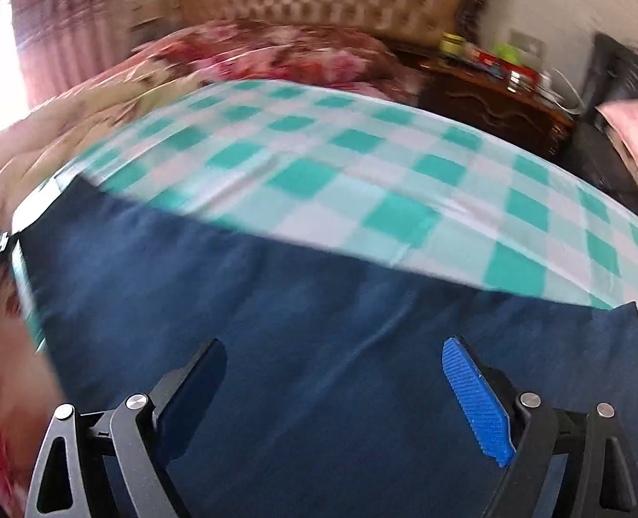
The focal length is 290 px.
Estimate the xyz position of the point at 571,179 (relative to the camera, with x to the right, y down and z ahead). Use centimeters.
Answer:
(38.0, -12.5, 30.9)

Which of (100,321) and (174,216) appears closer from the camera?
(100,321)

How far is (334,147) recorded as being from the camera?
13.41 inches

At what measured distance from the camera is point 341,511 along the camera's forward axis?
106 millimetres

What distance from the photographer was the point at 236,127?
401mm

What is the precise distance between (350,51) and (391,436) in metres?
1.112

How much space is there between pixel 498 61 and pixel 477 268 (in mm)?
1093

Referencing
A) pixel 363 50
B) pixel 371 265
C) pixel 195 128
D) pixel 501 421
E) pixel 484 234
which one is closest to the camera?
pixel 501 421

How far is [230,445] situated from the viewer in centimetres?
13.1

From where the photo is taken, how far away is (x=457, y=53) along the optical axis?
0.879 metres

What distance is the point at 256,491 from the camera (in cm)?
11.4

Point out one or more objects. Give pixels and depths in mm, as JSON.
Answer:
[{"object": "sheet", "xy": [336, 156], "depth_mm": 325}, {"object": "pants", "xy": [336, 289], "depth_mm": 189}]

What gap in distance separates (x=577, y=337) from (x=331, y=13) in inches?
63.81

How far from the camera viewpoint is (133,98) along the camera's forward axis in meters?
0.656

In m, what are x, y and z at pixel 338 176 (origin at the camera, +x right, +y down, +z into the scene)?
(0.020, -0.087, 0.298)

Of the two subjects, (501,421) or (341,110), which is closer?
(501,421)

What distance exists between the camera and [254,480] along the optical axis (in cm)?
11.8

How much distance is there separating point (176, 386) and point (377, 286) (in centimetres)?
14.1
